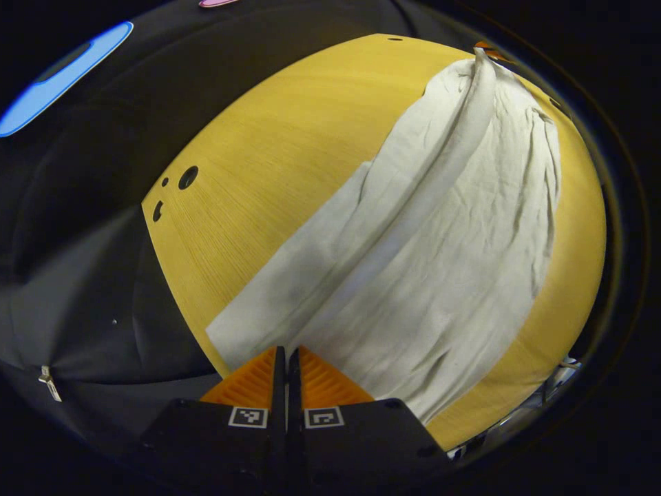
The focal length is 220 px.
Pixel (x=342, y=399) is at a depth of 3 inches.
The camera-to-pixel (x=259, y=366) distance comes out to 4 inches.
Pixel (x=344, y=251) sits 7 inches from the camera.
